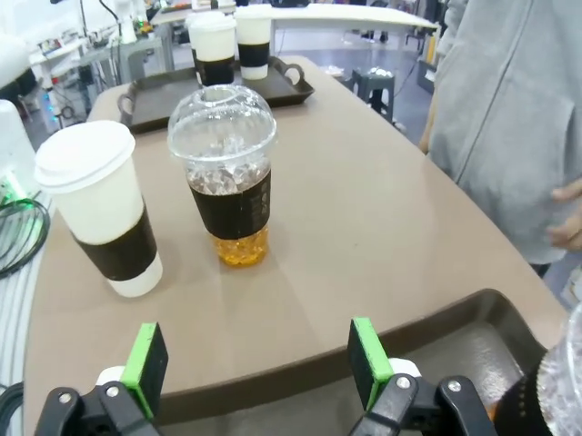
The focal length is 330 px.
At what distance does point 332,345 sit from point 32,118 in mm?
3979

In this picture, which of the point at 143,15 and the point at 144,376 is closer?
the point at 144,376

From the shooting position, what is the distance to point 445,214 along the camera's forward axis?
0.40 m

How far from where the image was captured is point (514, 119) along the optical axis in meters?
0.38

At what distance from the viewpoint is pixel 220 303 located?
1.019 ft

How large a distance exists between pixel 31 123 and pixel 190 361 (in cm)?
371.6

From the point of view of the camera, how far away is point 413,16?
1953 mm

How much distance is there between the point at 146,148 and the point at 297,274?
36.3cm

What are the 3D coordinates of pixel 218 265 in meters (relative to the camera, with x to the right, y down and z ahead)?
(-0.078, 0.042, 0.345)

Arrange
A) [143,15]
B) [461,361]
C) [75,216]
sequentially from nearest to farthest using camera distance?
1. [75,216]
2. [461,361]
3. [143,15]

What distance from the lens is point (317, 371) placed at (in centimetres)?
24.3

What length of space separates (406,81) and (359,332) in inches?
145.36

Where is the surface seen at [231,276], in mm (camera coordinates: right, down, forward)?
(-62, 52, 335)

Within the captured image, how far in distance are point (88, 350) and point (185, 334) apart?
10.5cm

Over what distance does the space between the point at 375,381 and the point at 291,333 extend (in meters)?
0.21

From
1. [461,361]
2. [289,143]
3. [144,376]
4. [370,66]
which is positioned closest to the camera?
[144,376]

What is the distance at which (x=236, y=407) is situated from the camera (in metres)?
0.23

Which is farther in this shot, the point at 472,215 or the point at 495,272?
the point at 472,215

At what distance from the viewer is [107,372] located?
88 mm

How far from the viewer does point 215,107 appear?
229 millimetres

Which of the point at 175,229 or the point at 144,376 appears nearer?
the point at 144,376

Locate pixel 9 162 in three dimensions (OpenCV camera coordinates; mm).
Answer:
(-669, -152, 562)

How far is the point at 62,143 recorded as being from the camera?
0.705 feet
